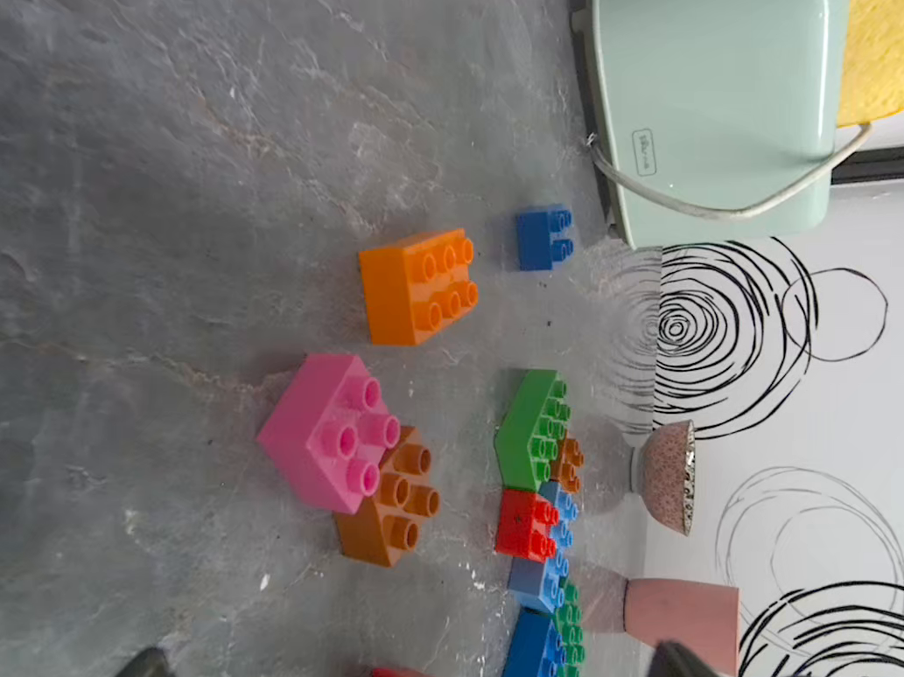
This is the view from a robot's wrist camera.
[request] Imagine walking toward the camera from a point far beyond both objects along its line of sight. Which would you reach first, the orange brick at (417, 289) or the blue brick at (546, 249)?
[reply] the blue brick
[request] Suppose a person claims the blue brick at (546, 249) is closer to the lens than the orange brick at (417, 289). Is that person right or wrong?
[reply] wrong
